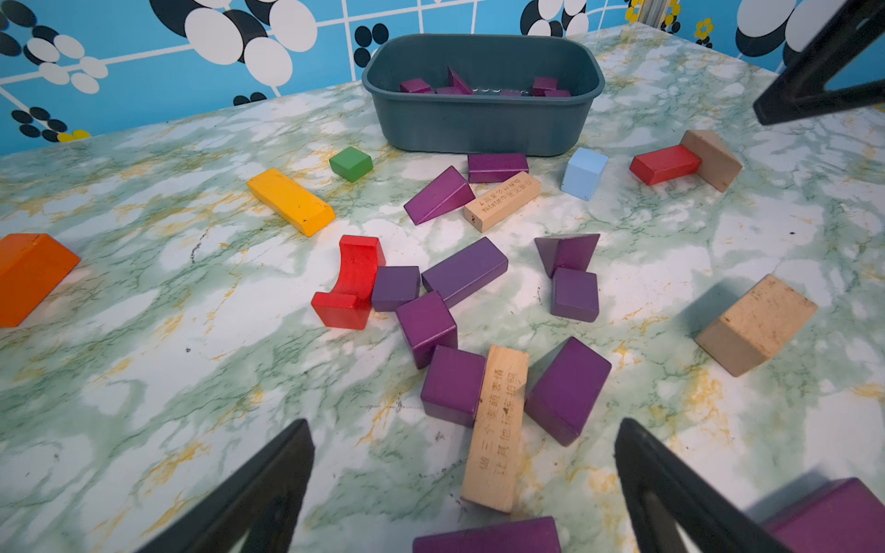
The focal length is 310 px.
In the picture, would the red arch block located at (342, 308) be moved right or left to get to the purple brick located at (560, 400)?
right
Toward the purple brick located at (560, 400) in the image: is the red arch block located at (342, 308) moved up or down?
down
